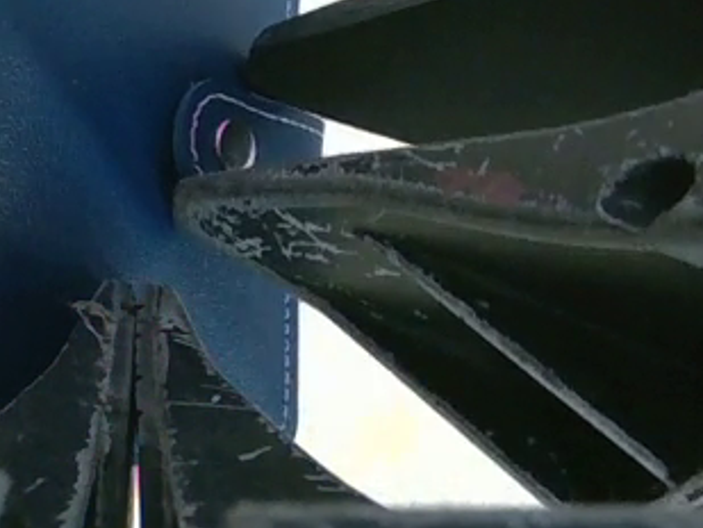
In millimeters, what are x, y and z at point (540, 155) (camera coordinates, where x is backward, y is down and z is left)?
(-115, -12, -20)

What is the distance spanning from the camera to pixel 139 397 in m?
0.099

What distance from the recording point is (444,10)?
0.150m

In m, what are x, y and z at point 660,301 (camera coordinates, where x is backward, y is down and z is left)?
(-0.128, 0.004, -0.035)

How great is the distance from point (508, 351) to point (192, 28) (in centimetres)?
7.7

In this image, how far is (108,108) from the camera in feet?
0.503

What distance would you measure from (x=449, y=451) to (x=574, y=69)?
0.128m

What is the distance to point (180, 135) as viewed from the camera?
164mm

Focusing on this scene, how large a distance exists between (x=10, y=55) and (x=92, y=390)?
6.5 centimetres

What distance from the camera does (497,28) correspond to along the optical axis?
15.1 cm

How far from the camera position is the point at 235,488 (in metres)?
0.077

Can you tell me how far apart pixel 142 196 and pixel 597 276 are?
0.234 feet

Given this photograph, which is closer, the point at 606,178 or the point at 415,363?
the point at 606,178

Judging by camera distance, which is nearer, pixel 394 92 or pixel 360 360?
pixel 394 92

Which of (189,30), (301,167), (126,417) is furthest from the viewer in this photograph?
(189,30)

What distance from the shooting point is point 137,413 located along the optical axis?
3.78 inches

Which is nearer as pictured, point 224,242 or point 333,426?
point 224,242

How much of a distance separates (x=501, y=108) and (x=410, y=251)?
4.1 cm

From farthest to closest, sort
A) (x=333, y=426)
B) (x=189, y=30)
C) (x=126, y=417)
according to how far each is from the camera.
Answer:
1. (x=333, y=426)
2. (x=189, y=30)
3. (x=126, y=417)

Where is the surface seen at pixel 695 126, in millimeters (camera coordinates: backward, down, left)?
(-103, -14, -32)

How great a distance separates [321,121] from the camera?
19.3 cm

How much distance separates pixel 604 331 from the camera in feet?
0.442
